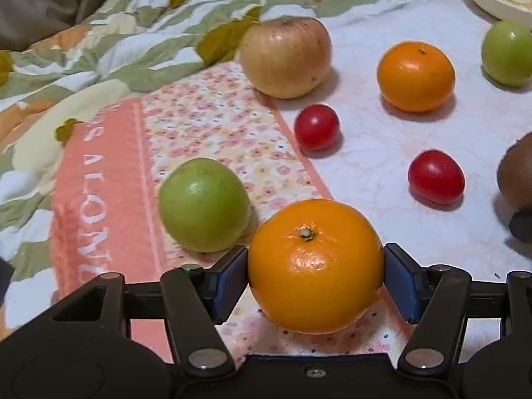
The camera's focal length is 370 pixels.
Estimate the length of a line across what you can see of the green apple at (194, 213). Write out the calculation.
Actual size ~ 5.0 cm
Edges: (166, 232), (242, 183)
Size in pixels = sqrt((242 - 166)**2 + (232 - 183)**2) = 90 px
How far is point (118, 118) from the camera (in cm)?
30.0
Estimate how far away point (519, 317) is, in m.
0.072
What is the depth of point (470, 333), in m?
0.158
